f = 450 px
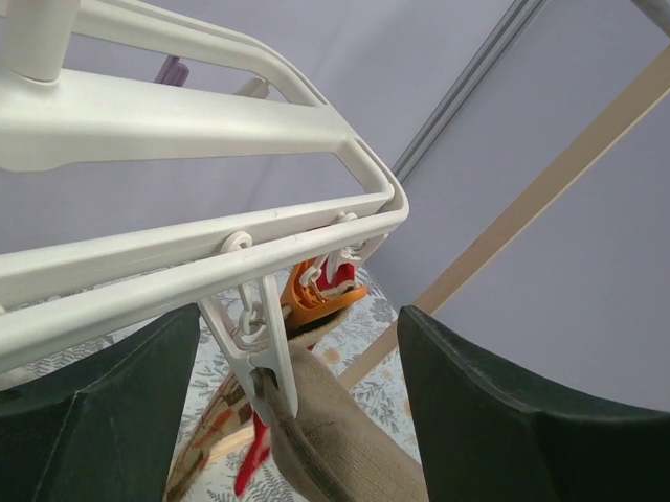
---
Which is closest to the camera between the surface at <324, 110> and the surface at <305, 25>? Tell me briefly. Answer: The nearer one is the surface at <324, 110>.
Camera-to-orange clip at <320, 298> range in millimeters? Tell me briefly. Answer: It's about 208mm away.
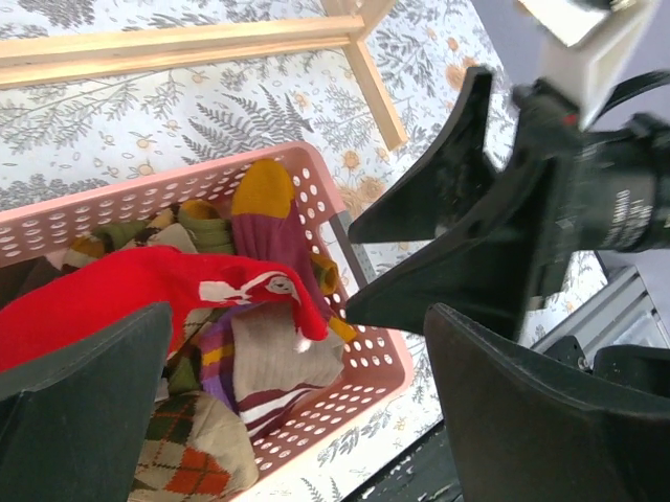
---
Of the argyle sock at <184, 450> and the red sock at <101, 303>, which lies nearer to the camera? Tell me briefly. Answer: It's the red sock.
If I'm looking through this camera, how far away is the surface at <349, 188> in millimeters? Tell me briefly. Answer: 470mm.
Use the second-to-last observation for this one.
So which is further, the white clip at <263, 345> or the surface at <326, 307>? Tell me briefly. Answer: The surface at <326, 307>, it's more distant.
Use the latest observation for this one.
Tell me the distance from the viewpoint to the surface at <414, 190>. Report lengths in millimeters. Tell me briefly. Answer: It's 270mm away.
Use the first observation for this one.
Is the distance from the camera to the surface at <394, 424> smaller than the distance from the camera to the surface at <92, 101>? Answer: No.
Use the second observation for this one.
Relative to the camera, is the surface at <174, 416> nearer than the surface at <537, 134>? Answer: No.
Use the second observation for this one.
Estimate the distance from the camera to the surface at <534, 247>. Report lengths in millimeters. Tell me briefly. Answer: The depth is 178mm.
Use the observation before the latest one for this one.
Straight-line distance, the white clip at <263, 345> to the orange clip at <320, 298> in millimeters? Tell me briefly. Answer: About 51mm apart.
